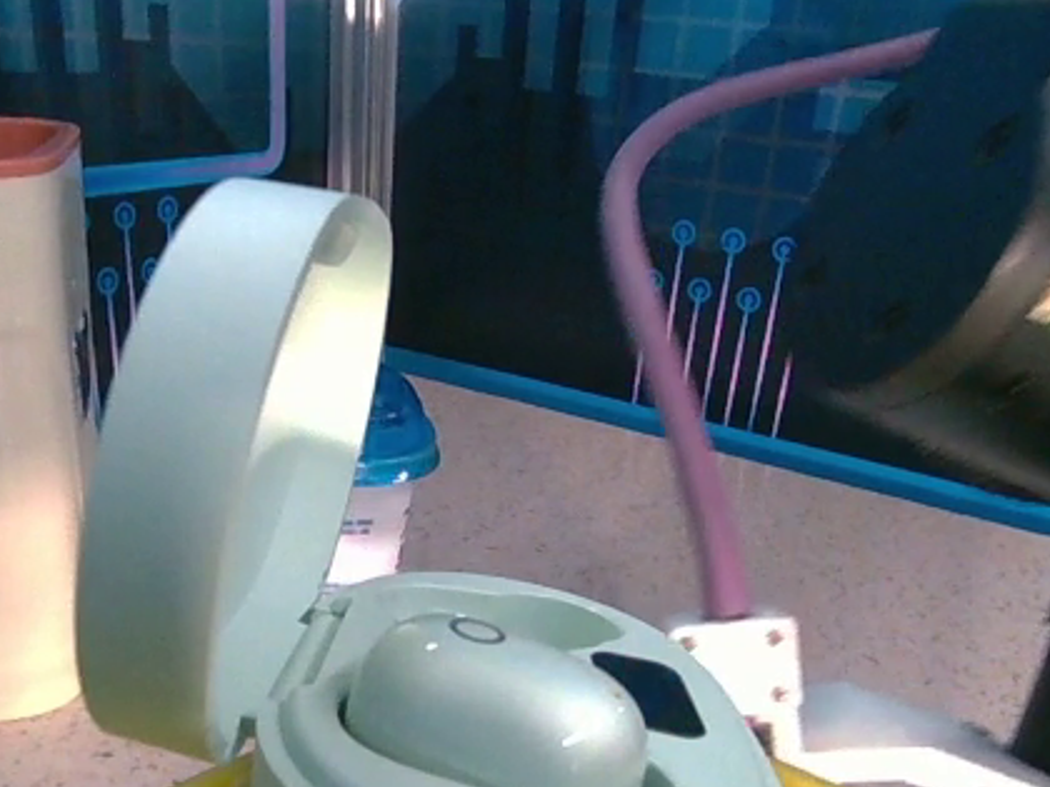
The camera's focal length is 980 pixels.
If this image were mirrored left-to-right, would the lid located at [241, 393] then be to the left or right of the white earbud located at [463, 703]? Answer: right
If this shot were printed on clear film and looked at from the front, would the lid appear on the right or left of the white earbud located at [463, 703]? Answer: left
